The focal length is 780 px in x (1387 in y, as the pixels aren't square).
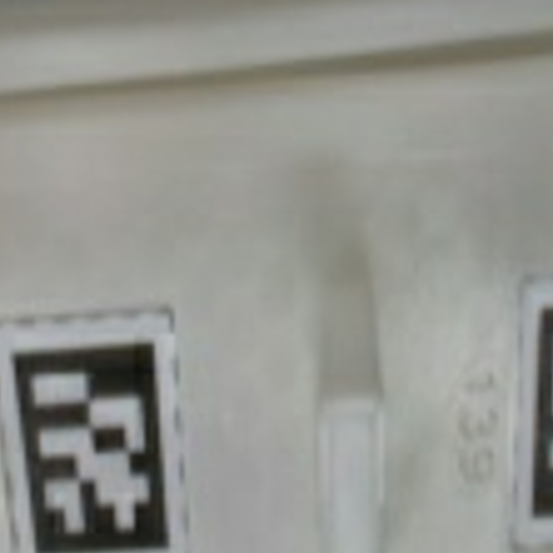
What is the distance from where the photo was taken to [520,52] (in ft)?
0.33

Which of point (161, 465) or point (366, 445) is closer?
point (366, 445)

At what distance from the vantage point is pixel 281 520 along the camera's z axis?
11.5cm

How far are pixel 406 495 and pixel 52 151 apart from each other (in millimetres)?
56

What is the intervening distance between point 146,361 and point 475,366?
46mm

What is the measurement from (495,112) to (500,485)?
32mm

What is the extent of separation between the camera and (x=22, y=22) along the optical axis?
10.2 centimetres

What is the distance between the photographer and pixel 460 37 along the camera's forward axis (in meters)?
0.10

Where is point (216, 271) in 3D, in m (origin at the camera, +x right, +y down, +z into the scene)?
(-0.008, 0.000, 0.106)

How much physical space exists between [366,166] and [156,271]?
0.095ft

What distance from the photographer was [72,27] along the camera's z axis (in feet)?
0.33

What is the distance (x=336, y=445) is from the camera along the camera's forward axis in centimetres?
9.2

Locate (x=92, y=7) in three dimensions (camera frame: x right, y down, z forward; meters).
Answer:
(-0.024, -0.020, 0.104)

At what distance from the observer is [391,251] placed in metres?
0.10

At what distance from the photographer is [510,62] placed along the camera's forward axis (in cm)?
10.0

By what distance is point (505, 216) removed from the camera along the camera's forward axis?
104 mm

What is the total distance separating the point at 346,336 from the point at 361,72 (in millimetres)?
19

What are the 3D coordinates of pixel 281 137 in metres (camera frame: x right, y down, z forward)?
(0.001, -0.010, 0.102)

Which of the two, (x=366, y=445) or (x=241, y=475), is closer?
(x=366, y=445)

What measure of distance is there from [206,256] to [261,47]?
1.8 centimetres
